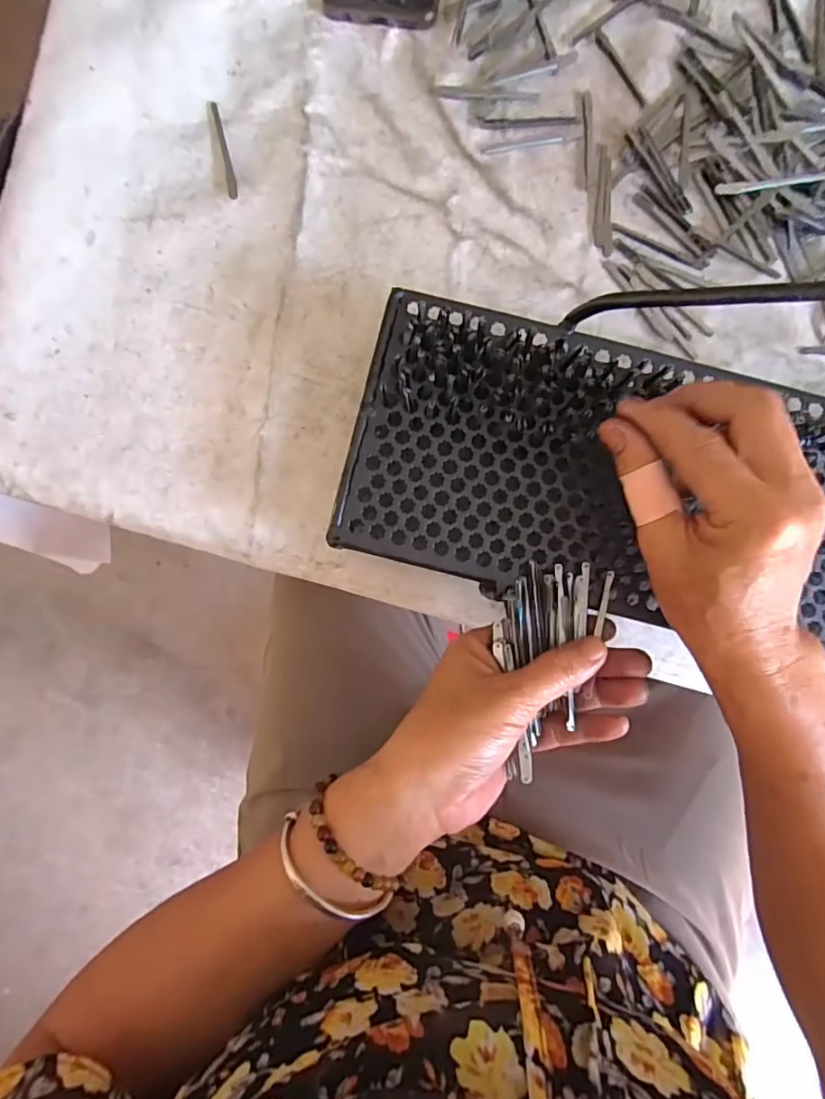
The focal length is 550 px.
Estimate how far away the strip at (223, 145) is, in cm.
36.0
